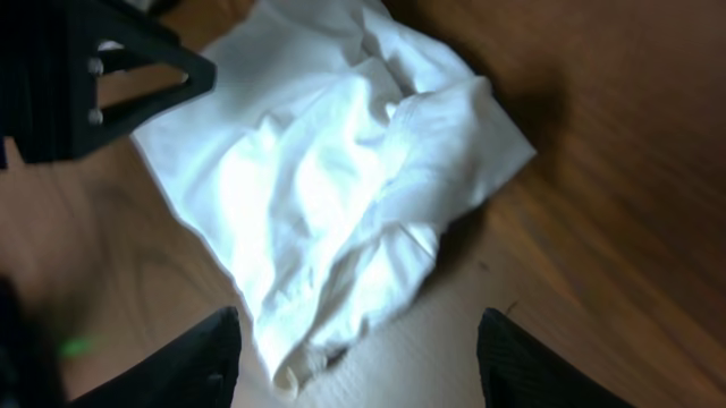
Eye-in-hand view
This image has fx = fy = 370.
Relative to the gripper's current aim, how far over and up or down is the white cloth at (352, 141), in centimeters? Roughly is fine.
Left: 1 centimetre, then up: 1 centimetre.
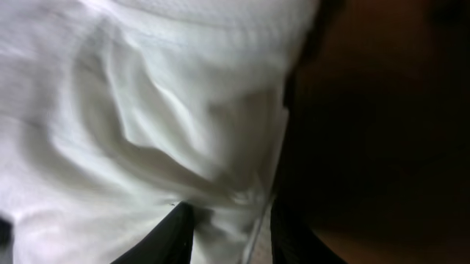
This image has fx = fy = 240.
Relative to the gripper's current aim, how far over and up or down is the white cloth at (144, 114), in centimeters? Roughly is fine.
Left: 4 centimetres, then up: 4 centimetres.
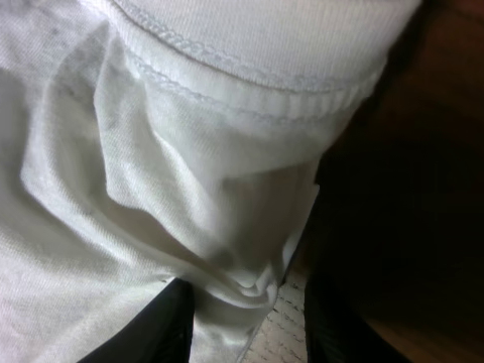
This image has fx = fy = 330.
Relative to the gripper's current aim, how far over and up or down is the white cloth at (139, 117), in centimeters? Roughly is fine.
Left: 3 centimetres, then up: 5 centimetres.
